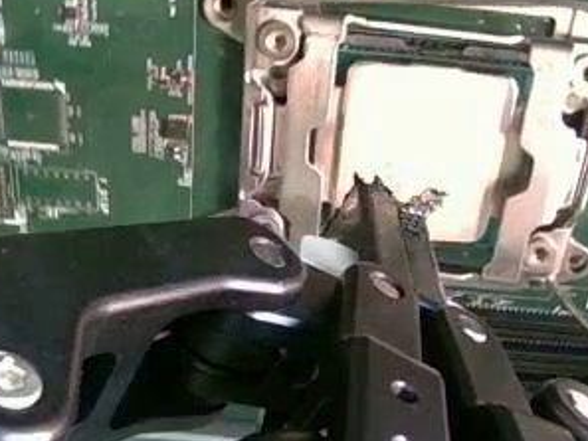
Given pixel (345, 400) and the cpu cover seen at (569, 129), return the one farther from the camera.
the cpu cover seen at (569, 129)

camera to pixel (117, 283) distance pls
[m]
0.092 metres

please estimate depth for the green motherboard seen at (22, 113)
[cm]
19.1 centimetres

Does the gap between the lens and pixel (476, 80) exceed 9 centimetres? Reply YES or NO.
YES

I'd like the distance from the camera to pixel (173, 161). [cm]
19.5 centimetres

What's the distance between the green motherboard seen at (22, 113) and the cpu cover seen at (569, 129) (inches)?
5.0 inches

